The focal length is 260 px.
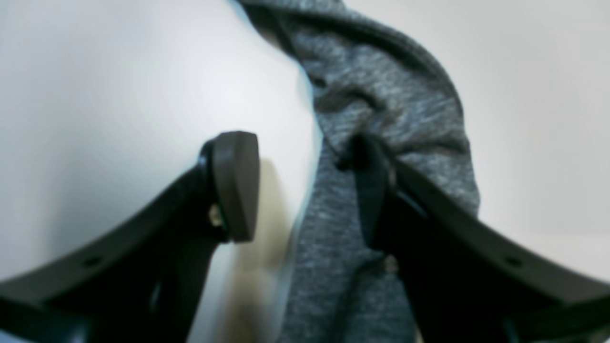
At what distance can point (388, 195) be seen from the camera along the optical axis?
8.2cm

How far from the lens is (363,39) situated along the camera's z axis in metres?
0.11

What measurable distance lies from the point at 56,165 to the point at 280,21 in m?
0.12

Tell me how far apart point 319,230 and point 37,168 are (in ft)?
0.42

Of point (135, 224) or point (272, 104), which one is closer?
point (135, 224)

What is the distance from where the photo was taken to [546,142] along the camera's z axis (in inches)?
5.00

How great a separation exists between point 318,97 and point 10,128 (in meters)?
0.14

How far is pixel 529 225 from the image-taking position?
0.12 m

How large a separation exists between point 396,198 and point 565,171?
0.11 metres

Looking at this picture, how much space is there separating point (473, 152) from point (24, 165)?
0.678 ft

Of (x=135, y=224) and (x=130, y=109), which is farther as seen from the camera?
(x=130, y=109)

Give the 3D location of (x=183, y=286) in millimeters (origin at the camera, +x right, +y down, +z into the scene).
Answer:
(-35, 33, 74)

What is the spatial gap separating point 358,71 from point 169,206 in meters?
0.09

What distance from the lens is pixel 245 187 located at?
3.47 inches

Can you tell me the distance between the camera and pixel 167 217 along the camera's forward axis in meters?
0.07

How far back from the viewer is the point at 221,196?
0.08 meters

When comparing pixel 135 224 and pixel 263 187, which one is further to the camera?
pixel 263 187

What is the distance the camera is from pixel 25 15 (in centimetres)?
12.6

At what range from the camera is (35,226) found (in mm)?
111

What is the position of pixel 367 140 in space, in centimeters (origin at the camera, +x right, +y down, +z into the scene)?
(2.2, -1.1, 9.5)

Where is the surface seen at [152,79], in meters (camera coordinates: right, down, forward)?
(-0.073, -0.044, 0.124)
